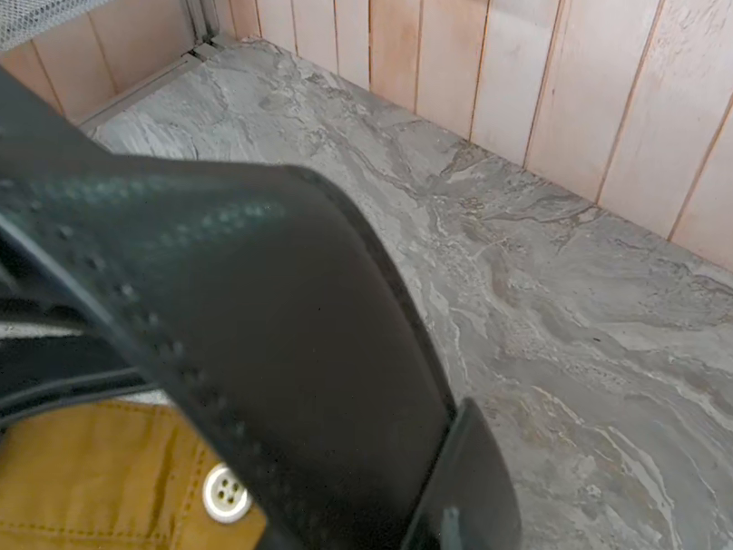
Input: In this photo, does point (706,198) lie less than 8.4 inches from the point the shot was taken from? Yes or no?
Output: no
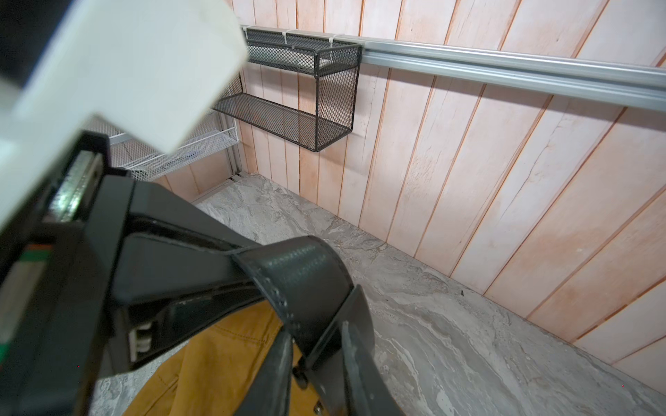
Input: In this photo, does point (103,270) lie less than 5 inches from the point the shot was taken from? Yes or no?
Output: yes
